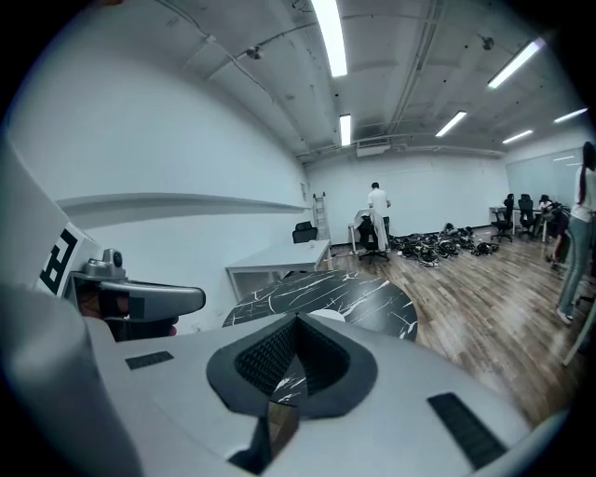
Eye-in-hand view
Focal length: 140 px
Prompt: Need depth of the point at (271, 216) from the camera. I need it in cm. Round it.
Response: 238

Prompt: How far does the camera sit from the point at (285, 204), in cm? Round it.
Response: 268

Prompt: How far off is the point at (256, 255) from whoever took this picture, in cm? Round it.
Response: 170

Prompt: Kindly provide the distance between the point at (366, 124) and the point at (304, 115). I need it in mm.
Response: 1725

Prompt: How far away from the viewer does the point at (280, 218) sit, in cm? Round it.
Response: 269

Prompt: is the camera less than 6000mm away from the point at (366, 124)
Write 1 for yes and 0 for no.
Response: 1

